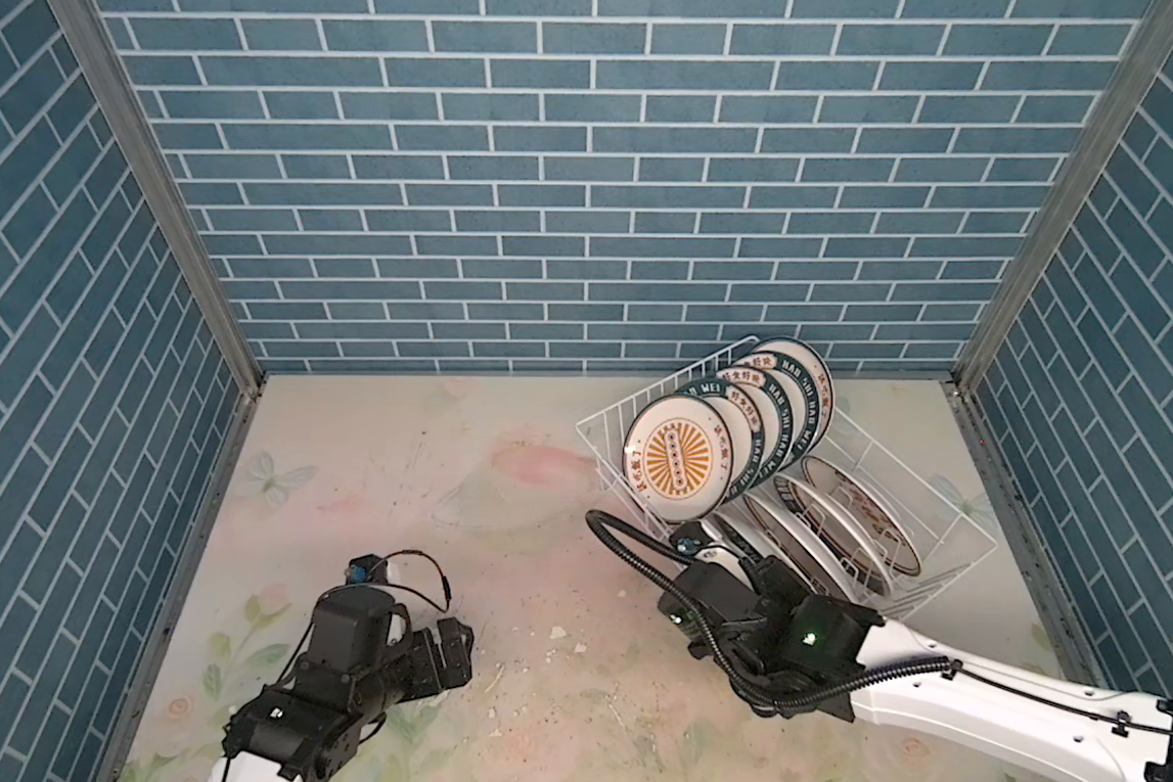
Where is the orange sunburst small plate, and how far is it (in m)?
(679, 454), 1.035 m
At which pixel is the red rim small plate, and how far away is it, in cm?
(825, 403), 102.9 cm
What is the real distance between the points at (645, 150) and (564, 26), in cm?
18.4
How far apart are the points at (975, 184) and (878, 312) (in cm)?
22.8
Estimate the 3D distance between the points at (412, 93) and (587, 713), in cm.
76.8
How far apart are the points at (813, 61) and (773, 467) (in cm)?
50.2
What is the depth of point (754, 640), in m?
0.599
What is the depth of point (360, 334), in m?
1.213
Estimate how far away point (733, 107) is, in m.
0.924
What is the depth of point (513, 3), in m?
0.833
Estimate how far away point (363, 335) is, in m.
1.213
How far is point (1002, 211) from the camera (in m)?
1.045
